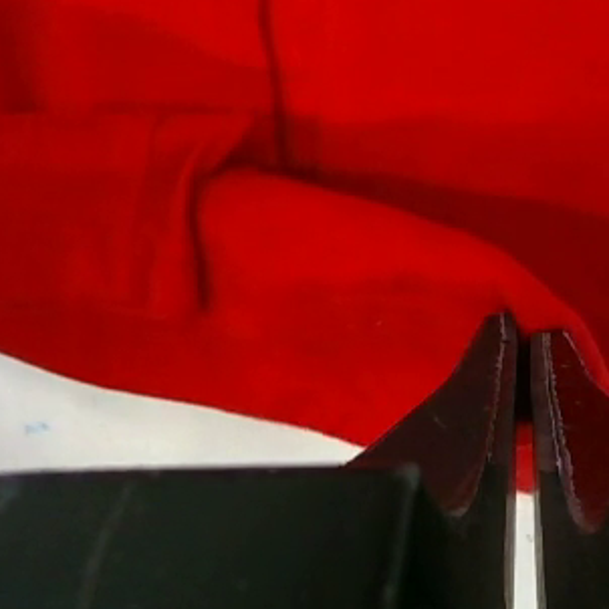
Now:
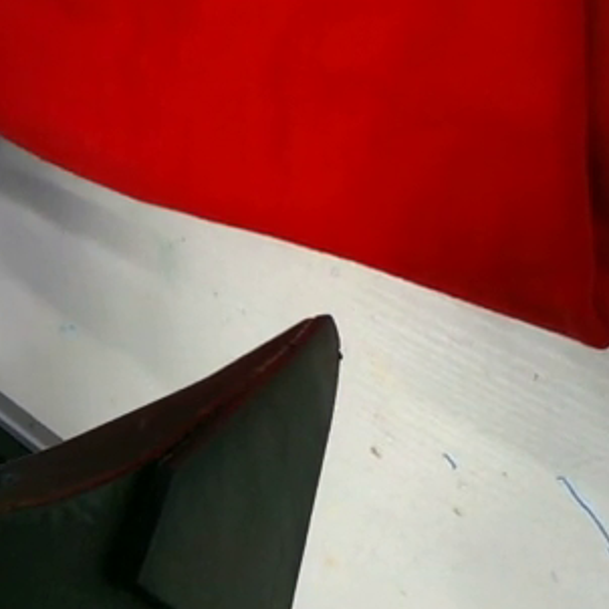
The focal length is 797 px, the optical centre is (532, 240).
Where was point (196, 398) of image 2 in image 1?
on the gripper
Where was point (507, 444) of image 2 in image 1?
hidden
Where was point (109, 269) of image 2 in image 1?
hidden
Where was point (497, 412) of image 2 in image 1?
hidden
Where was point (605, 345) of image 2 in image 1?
moved
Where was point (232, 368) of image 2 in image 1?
on the gripper
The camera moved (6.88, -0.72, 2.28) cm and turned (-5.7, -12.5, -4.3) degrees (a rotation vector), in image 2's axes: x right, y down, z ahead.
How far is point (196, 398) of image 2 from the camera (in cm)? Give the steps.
In image 1: it moves with the camera, so can't triangulate
Depth by eye ≈ 10.2 cm
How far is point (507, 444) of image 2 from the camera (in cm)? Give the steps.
In image 1: hidden, so can't triangulate
Depth by eye ≈ 20.7 cm
